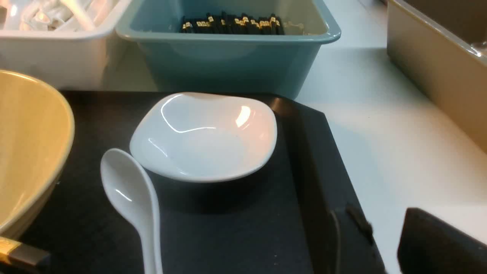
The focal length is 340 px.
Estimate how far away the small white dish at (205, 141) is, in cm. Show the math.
Real size ≈ 12.4 cm
Edge pixels: (134, 132), (275, 144)
Size in the image = sqrt((275 - 134)^2 + (144 - 132)^2) = 142 px
Depth = focal length * real size / size in the image = 340 * 12.4 / 142 = 29.7 cm
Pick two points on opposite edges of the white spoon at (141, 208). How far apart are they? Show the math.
Real size ≈ 2.6 cm
Edge pixels: (124, 217), (157, 201)
Size in the image = sqrt((157 - 124)^2 + (217 - 201)^2) = 37 px
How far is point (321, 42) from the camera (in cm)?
34.7
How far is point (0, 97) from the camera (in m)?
0.27
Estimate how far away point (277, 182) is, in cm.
29.1
